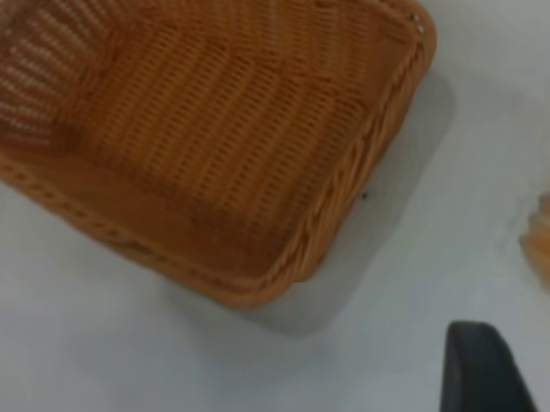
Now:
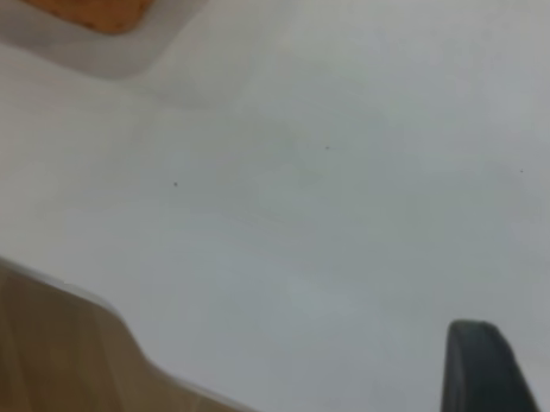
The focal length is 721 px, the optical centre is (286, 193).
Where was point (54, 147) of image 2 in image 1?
out of view
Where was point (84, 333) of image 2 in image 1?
hidden
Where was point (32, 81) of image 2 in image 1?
[221, 340]
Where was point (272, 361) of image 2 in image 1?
out of view
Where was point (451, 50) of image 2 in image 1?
out of view
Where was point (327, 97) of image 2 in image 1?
out of view
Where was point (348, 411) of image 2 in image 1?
out of view
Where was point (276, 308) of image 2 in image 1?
out of view
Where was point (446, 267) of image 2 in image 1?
out of view
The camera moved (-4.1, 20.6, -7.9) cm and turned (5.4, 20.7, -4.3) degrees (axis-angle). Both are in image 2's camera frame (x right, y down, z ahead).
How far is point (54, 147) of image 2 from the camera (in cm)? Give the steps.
Match in image 1: out of view, so can't triangulate
Depth by eye ≈ 47.2 cm
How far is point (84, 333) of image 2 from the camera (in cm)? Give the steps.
Match in image 1: hidden, so can't triangulate
Depth by eye ≈ 130.6 cm
